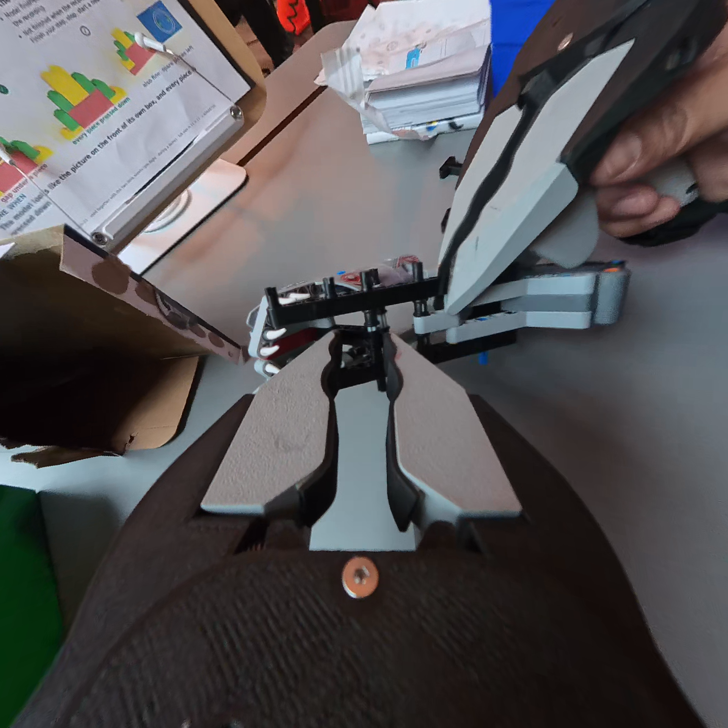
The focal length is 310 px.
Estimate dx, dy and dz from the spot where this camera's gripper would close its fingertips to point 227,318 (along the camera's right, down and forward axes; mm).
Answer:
(-132, -29, 145)

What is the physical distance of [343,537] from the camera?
18.4cm

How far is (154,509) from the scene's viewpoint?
0.06 metres

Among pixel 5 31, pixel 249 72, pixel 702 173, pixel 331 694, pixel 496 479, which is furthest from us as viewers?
pixel 249 72

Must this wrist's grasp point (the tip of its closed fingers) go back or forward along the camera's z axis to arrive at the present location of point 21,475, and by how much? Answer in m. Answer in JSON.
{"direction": "forward", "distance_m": 0.128}

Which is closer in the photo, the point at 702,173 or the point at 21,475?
the point at 702,173

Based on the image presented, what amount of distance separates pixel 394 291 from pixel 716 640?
0.647 ft

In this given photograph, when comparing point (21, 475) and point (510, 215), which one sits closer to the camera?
point (510, 215)

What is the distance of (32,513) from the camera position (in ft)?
0.80

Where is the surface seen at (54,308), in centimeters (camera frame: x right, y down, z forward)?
(-22.4, -4.0, 22.1)

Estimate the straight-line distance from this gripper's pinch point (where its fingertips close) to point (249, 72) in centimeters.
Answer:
38.3

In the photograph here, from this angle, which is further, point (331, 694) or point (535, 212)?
point (535, 212)

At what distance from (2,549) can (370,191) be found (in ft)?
1.36

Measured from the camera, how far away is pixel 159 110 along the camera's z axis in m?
0.30

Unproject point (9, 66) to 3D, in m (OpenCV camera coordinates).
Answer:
(-0.282, -0.237, 0.243)

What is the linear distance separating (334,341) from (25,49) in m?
0.38

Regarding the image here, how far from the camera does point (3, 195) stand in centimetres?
25.1

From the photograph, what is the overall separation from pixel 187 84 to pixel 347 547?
44.1 centimetres

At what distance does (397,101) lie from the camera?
32.6 cm

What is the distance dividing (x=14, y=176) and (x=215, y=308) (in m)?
0.18

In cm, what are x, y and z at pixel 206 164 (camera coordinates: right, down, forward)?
(-16.7, -21.1, 32.2)

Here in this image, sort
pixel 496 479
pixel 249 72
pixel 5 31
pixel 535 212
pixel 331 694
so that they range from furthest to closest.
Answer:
1. pixel 249 72
2. pixel 5 31
3. pixel 535 212
4. pixel 496 479
5. pixel 331 694

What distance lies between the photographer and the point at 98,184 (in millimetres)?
279

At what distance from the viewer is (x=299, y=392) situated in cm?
9.5

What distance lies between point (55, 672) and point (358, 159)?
1.377 ft

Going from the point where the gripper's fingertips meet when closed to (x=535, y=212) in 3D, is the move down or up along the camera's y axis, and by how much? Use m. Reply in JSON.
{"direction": "up", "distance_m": 0.041}

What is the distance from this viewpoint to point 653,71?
9.1 centimetres
